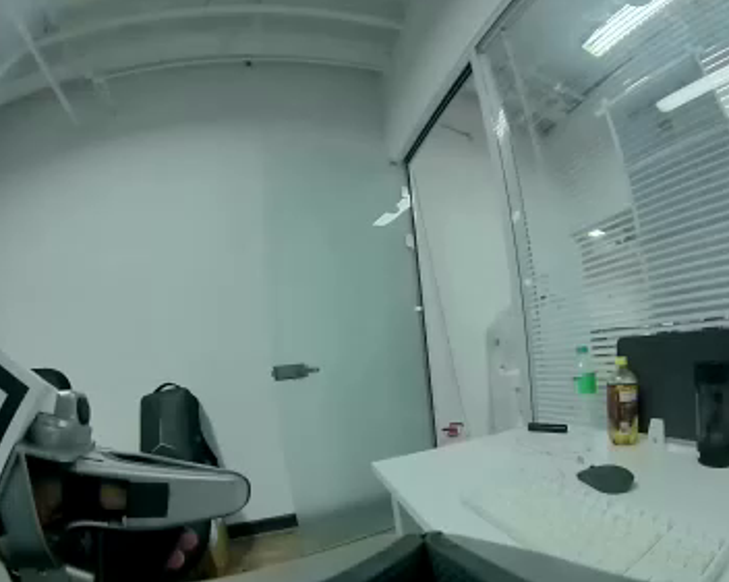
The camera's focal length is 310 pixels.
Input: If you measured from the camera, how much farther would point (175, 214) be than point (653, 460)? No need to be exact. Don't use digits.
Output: one hundred sixty centimetres
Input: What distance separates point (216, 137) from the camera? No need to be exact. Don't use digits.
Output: two hundred nineteen centimetres
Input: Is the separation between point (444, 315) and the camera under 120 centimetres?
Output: nope
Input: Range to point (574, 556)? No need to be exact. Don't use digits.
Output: twenty-one centimetres
